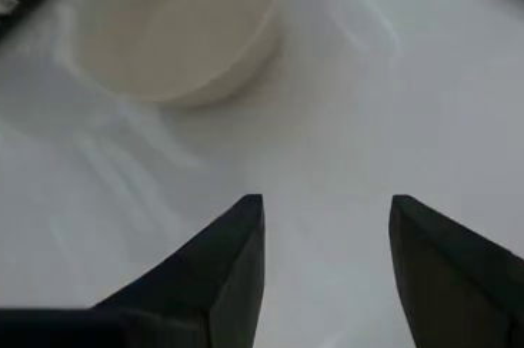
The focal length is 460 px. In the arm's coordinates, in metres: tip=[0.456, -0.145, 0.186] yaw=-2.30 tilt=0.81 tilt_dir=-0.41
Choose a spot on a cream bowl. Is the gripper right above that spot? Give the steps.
Cream bowl: pixel (184, 3)
Where the gripper would land: (400, 283)
Gap right in the image: about -0.171 m
Gap up in the image: about 0.253 m
Image right, in the arm's axes = (cos(yaw), sin(yaw)) = (cos(-2.30), sin(-2.30)) = (-0.666, -0.746)
Image up, in the arm's axes = (-sin(yaw), cos(yaw)) = (0.746, -0.666)
Move = gap right * image right + gap up * image up = -0.171 * (-0.666, -0.746) + 0.253 * (0.746, -0.666) = (0.303, -0.041) m
New position = tip + move = (0.456, -0.145) + (0.303, -0.041) = (0.759, -0.186) m
Distance to move = sqrt(0.303^2 + (-0.041)^2) = 0.306 m
Lined up (within 0.02 m)? 0.306 >= 0.02, so no
